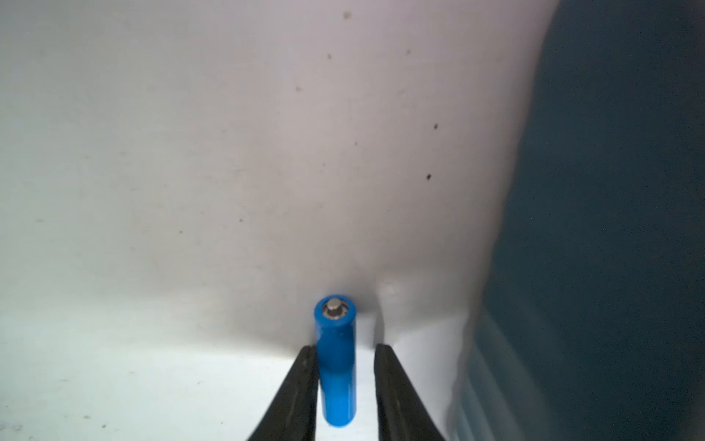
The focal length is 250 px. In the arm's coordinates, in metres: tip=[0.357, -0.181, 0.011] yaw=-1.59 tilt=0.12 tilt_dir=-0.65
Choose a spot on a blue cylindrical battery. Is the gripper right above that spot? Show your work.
Blue cylindrical battery: pixel (334, 314)
Spot straight below the gripper: (349, 357)
Offset right in the image ≈ -0.005 m
Offset up in the image ≈ 0.025 m
Image right, in the arm's axes = (cos(yaw), sin(yaw)) = (cos(-1.59), sin(-1.59)) = (-0.019, -1.000)
Image up, in the arm's axes = (-sin(yaw), cos(yaw)) = (1.000, -0.019)
Move = offset right · image right + offset up · image up = -0.005 · (-0.019, -1.000) + 0.025 · (1.000, -0.019) = (0.025, 0.005) m
Target = tip + move = (0.357, -0.181) + (0.025, 0.005) = (0.382, -0.176) m
Distance to move = √(0.025² + 0.005²) = 0.025 m
Lined up (within 0.02 m)? 0.025 ≥ 0.02, so no
